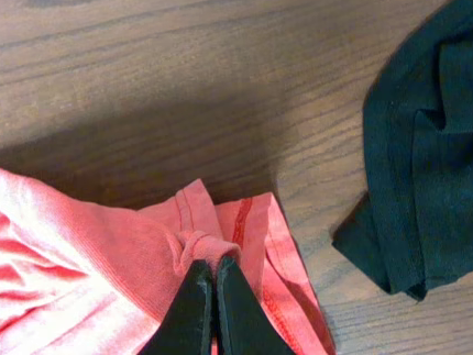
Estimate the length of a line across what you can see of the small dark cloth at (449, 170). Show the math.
Actual size ≈ 16.4 cm
Opposite edges: (449, 3), (449, 283)
Size in the image = 283 - 3 = 280 px
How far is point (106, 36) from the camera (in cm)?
25.9
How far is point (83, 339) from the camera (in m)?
0.235
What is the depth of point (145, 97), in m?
0.251
